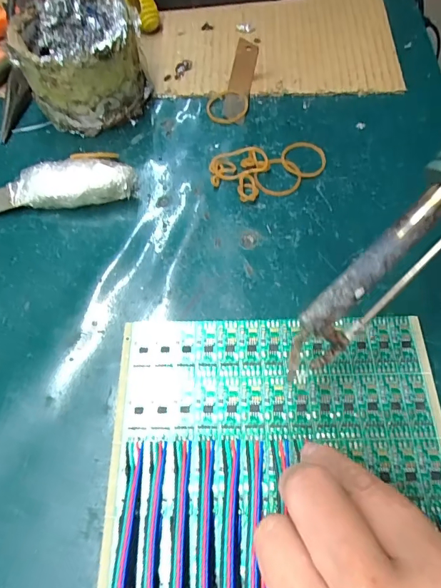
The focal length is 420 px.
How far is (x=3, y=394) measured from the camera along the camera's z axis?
0.744 ft

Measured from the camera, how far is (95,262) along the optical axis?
0.861ft

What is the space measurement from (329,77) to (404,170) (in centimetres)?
10.0

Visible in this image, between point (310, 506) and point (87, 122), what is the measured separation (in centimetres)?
28.4

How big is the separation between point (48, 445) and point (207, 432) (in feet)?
0.265

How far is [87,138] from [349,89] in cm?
20.4

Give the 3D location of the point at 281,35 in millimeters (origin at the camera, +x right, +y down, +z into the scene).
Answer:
(51, -215, 342)

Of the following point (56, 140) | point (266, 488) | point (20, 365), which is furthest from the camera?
point (56, 140)

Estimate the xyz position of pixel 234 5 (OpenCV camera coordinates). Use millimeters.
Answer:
(12, -257, 366)

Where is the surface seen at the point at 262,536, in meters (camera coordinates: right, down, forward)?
(0.015, 0.088, 0.157)

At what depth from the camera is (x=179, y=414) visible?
0.219m

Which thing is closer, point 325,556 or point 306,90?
point 325,556

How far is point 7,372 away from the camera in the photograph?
233mm

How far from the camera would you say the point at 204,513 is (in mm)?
200

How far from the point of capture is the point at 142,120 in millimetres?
315

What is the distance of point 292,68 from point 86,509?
0.328 metres

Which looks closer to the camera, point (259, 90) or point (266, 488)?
point (266, 488)

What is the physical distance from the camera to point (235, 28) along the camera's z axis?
351 mm

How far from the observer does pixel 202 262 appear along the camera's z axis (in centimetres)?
26.2

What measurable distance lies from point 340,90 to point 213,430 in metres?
0.268

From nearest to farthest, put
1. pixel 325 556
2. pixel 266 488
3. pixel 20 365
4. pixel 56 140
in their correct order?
pixel 325 556, pixel 266 488, pixel 20 365, pixel 56 140

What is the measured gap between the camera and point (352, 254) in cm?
26.0

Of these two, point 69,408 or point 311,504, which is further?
point 69,408
